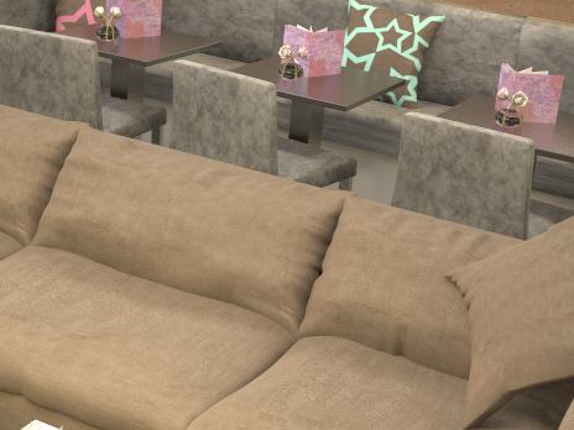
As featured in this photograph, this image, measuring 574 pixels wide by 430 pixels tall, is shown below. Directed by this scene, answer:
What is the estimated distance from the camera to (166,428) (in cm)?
217

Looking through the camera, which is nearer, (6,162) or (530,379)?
(530,379)

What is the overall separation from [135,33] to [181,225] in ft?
5.46

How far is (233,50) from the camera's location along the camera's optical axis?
4.75m

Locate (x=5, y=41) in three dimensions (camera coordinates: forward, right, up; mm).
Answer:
(3597, -931, 576)

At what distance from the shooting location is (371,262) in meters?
2.45

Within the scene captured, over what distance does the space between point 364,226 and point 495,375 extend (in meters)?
0.51

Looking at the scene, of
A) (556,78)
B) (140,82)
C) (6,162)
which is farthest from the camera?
(140,82)

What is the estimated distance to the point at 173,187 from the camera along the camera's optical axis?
2.68m

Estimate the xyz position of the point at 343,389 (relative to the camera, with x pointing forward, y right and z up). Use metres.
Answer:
(2.28, 0.12, -0.36)

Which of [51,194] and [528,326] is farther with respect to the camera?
[51,194]

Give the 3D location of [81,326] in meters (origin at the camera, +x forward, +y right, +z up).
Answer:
(2.45, -0.46, -0.25)

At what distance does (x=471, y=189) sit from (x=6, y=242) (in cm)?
126

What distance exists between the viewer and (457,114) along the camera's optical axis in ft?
11.4

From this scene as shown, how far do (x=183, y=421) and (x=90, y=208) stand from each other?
0.76 metres

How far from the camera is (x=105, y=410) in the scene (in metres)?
2.23

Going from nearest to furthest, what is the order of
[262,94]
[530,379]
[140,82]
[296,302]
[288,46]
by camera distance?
[530,379], [296,302], [262,94], [288,46], [140,82]

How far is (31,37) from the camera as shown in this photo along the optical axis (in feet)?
11.7

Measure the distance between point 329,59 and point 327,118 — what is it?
1.35 feet

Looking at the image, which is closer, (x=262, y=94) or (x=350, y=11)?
(x=262, y=94)

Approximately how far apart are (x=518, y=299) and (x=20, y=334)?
1.07 meters

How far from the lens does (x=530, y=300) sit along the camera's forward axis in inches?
83.6

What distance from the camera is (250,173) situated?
2.83 metres
